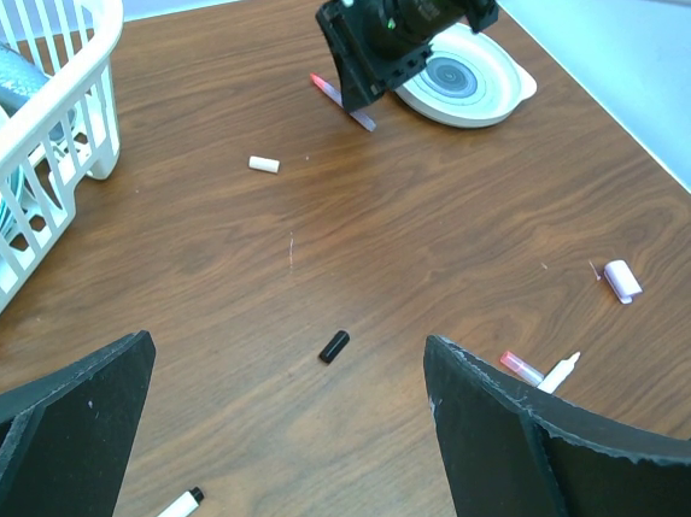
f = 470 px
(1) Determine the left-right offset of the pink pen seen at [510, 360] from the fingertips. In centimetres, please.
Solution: I'd say 19.4 cm to the right.
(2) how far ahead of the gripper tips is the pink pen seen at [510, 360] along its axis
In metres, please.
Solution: 0.145 m or so.
